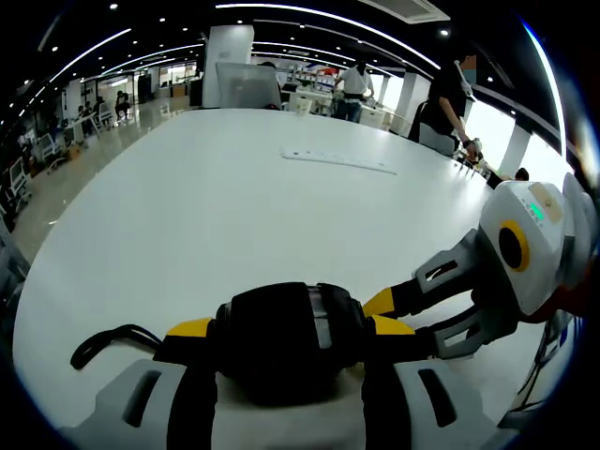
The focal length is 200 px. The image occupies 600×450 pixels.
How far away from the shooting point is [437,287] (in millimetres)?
111

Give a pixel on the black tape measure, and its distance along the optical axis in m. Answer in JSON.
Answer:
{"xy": [286, 342], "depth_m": 0.069}

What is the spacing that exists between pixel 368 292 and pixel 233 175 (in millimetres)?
279

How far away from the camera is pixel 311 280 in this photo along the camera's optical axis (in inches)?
7.75

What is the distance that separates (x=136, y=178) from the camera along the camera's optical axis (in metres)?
0.29

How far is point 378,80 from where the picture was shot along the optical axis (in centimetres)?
487.0

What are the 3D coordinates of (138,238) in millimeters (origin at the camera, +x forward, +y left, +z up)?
(198, 206, -14)

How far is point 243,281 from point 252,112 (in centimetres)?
83.3

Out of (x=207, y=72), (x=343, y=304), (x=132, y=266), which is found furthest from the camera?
(x=207, y=72)

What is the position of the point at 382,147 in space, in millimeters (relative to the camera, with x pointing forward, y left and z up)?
(656, -324, 302)

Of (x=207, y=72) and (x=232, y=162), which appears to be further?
(x=207, y=72)

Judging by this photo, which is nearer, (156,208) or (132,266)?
(132,266)

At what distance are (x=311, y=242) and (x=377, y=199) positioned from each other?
18.3 centimetres

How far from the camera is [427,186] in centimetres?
46.8

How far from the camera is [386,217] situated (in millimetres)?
302

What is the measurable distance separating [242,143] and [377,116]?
3.73 meters

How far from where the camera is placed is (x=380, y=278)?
20.8 centimetres

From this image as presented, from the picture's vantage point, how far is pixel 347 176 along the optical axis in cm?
39.0
